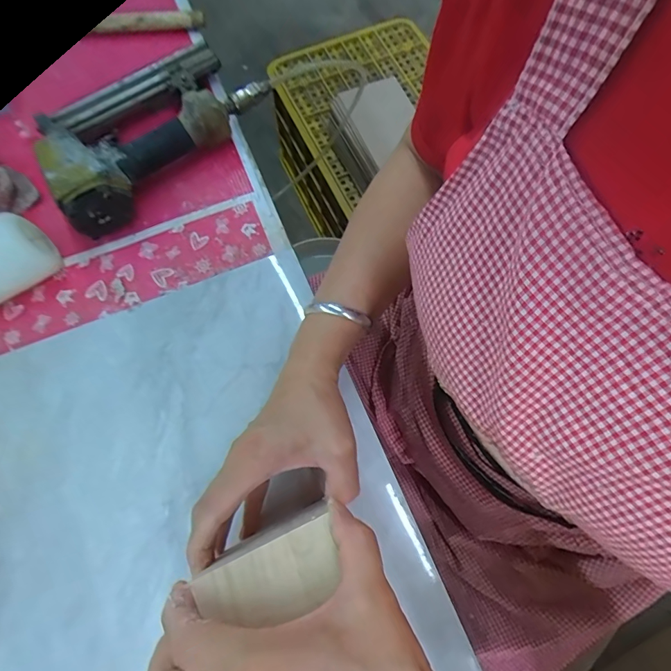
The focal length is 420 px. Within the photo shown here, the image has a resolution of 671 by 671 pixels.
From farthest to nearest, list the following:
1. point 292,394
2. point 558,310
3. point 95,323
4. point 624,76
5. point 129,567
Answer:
point 95,323 > point 129,567 > point 292,394 > point 558,310 > point 624,76

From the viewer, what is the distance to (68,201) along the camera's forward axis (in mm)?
392

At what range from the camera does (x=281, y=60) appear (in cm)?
104.9

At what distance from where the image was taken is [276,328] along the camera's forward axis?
1.315ft

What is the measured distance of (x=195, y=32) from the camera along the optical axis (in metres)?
0.56

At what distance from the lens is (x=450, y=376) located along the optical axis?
23.9cm

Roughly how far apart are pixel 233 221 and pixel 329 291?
0.17 metres

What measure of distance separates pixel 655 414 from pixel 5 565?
44.7 cm

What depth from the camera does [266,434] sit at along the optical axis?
0.29m

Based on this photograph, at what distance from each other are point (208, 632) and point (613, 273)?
233 millimetres

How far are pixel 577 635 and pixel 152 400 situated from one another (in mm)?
457

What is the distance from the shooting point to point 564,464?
19.6 centimetres

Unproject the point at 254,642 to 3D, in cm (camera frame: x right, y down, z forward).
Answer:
(-3.6, 13.5, 18.5)

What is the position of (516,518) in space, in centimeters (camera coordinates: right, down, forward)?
(16.1, 16.2, 37.2)

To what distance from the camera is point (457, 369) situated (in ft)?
0.76

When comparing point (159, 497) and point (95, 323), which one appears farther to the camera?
point (95, 323)

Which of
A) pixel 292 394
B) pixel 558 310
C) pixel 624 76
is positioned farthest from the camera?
pixel 292 394

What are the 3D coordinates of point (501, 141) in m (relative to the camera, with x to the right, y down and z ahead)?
(0.076, -0.089, 0.192)

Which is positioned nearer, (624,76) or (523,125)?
(624,76)

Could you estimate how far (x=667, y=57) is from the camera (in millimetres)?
137

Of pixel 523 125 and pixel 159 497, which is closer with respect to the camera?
pixel 523 125

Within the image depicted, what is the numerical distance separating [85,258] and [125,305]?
0.237ft

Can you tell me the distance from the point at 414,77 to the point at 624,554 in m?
1.14
